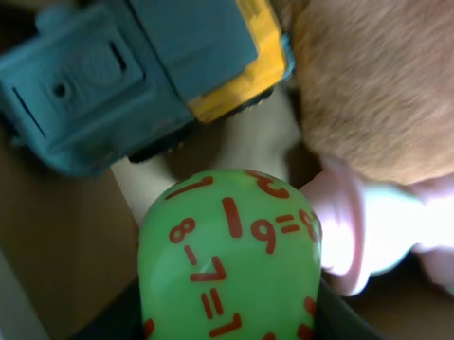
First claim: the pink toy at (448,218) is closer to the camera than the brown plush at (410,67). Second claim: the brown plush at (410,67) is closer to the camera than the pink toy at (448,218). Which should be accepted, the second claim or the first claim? the second claim
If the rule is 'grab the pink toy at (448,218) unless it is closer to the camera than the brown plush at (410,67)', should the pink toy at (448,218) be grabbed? yes
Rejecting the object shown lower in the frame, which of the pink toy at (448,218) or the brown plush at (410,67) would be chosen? the brown plush
